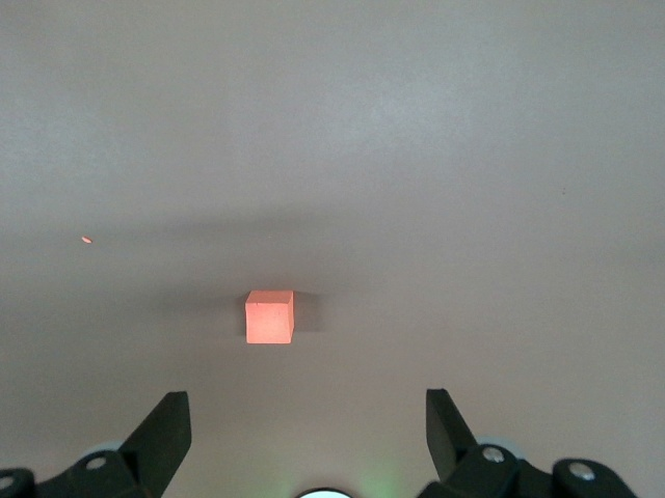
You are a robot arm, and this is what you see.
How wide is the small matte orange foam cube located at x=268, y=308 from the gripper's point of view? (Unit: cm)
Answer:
approx. 6.5 cm
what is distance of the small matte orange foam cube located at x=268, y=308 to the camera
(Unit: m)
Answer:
approx. 0.560 m
